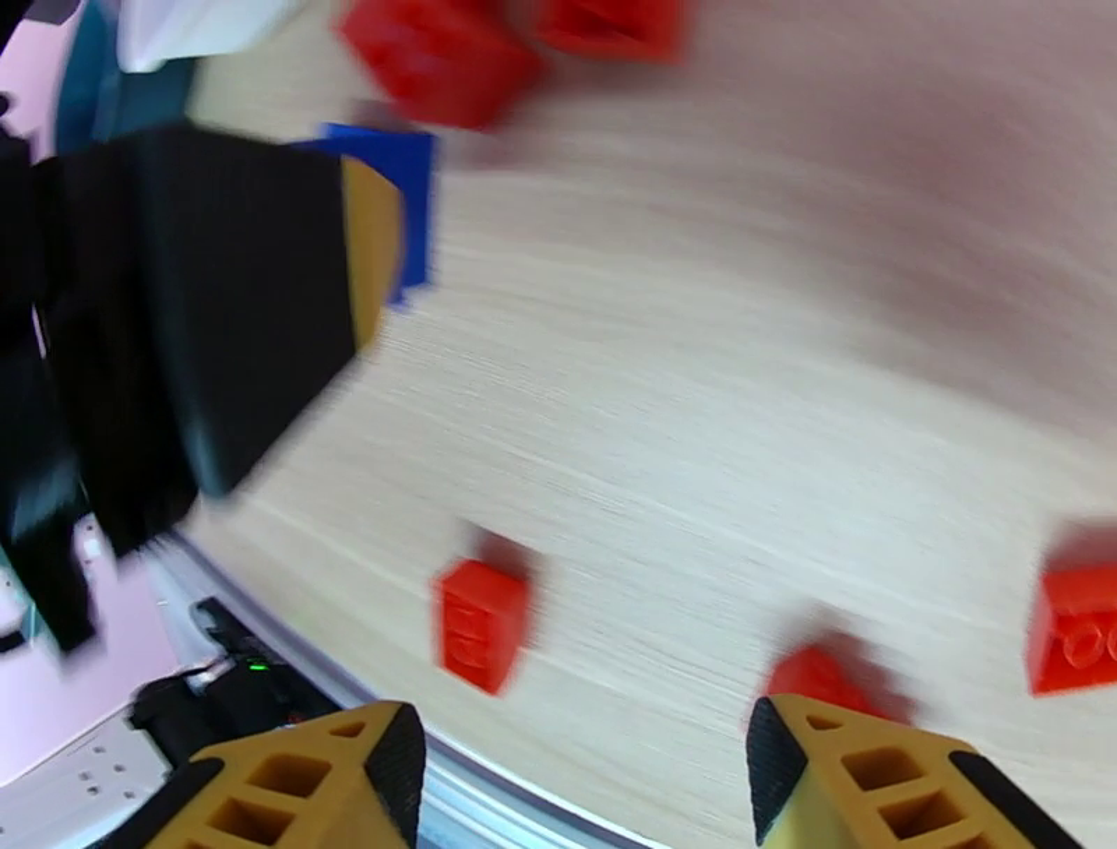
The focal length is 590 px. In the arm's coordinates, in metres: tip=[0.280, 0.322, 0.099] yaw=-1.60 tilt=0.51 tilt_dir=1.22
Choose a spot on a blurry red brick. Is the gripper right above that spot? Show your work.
Blurry red brick: at (827, 680)
Going straight down, the gripper lands at: (735, 513)
Gap right in the image: about 0.038 m
Gap up in the image: about -0.045 m
Image right, in the arm's axes = (cos(yaw), sin(yaw)) = (cos(-1.60), sin(-1.60)) = (-0.029, -1.000)
Image up, in the arm's axes = (-sin(yaw), cos(yaw)) = (1.000, -0.029)
Move = gap right * image right + gap up * image up = 0.038 * (-0.029, -1.000) + (-0.045) * (1.000, -0.029) = (-0.046, -0.037) m
New position = tip + move = (0.280, 0.322) + (-0.046, -0.037) = (0.234, 0.285) m
Length of the move = sqrt((-0.046)^2 + (-0.037)^2) = 0.059 m
Lined up (within 0.02 m)? 0.059 >= 0.02, so no
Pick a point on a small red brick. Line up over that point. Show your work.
Small red brick: at (482, 624)
Going straight down, the gripper lands at: (735, 513)
Gap right in the image: about -0.083 m
Gap up in the image: about -0.055 m
Image right, in the arm's axes = (cos(yaw), sin(yaw)) = (cos(-1.60), sin(-1.60)) = (-0.029, -1.000)
Image up, in the arm's axes = (-sin(yaw), cos(yaw)) = (1.000, -0.029)
Move = gap right * image right + gap up * image up = -0.083 * (-0.029, -1.000) + (-0.055) * (1.000, -0.029) = (-0.053, 0.085) m
New position = tip + move = (0.280, 0.322) + (-0.053, 0.085) = (0.227, 0.407) m
Length of the move = sqrt((-0.053)^2 + 0.085^2) = 0.100 m
Lined up already (within 0.02 m)? 0.100 >= 0.02, so no
